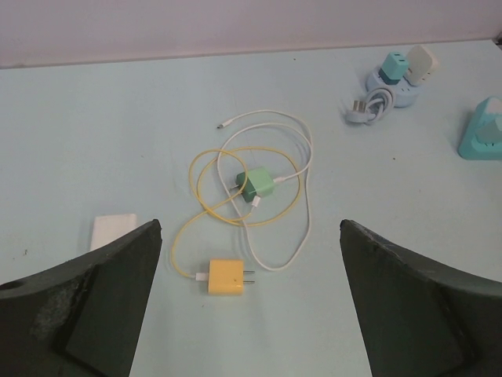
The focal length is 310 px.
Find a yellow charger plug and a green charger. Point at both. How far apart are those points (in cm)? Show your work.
Yellow charger plug: at (225, 276), depth ≈ 37.0 cm
Green charger: at (260, 184), depth ≈ 44.2 cm
Gap in the image plane ≈ 12.1 cm
Depth gap = 44.2 − 37.0 = 7.2 cm
Distance = √(gap in the image plane² + depth gap²) = √(12.1² + 7.2²) = 14.1 cm
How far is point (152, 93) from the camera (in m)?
0.561
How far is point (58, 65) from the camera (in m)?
0.589
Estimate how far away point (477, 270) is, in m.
0.431
